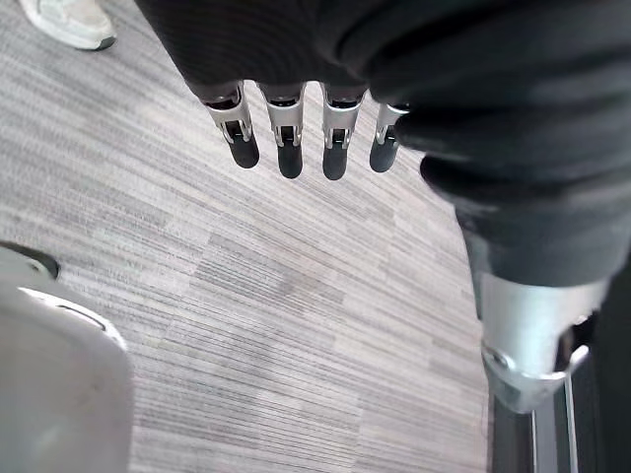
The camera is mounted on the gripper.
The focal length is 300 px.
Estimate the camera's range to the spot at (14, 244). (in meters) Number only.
0.434

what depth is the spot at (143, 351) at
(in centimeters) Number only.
48.7

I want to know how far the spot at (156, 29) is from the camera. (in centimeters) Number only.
7.5

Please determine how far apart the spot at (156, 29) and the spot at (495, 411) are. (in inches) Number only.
43.6

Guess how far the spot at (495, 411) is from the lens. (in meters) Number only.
0.879

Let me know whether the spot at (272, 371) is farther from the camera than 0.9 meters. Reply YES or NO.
NO

